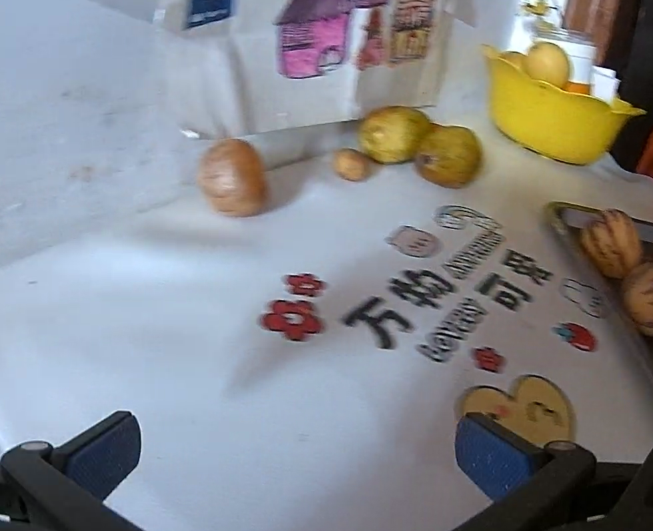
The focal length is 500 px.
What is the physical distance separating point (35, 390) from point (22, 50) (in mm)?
167

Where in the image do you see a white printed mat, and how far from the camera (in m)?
[134, 341], 0.216 m

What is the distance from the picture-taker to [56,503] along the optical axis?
0.065 metres

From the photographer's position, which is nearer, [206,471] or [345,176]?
[206,471]

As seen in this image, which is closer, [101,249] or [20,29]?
[20,29]

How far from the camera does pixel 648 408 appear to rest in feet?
0.772

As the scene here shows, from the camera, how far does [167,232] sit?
29.0 cm

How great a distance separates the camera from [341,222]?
338 mm

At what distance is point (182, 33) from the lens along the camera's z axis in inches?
10.47

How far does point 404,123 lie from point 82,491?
39.5 cm

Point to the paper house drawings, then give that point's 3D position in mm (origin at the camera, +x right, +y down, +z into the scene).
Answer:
[327, 8], at (3, -196, 340)

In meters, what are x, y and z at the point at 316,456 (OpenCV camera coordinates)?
(-0.004, 0.075, 0.184)

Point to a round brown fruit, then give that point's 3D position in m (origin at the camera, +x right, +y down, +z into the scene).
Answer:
[232,176], at (-0.057, -0.055, 0.295)

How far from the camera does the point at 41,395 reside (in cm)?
17.9

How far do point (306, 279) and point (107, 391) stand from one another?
0.421ft

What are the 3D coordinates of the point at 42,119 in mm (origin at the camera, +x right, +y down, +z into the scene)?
(-151, -81, 226)

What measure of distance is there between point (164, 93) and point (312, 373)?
191 mm

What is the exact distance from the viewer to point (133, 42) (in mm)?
247

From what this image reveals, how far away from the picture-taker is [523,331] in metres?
0.275

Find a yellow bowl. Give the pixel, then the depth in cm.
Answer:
(554,121), 50.5 cm

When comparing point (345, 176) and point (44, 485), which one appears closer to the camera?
point (44, 485)
